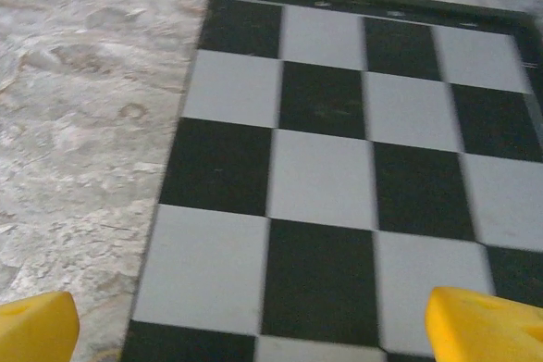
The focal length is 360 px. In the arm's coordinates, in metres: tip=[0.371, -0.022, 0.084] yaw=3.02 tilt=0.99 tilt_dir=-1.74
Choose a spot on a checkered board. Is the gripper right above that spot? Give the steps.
Checkered board: at (354, 168)
Going straight down, the gripper lands at: (246, 322)
Gap right in the picture: about 0.043 m
Gap up in the picture: about 0.058 m
Picture right, in the arm's axes = (cos(yaw), sin(yaw)) = (cos(3.02), sin(3.02)) = (-0.993, 0.121)
Picture up, in the arm's axes = (-sin(yaw), cos(yaw)) = (-0.121, -0.993)
Move = gap right * picture right + gap up * picture up = 0.043 * (-0.993, 0.121) + 0.058 * (-0.121, -0.993) = (-0.050, -0.052) m
Goal = tip + move = (0.371, -0.022) + (-0.050, -0.052) = (0.321, -0.074) m
Distance to move = sqrt((-0.050)^2 + (-0.052)^2) = 0.072 m
Lined up (within 0.02 m)? 0.072 >= 0.02, so no
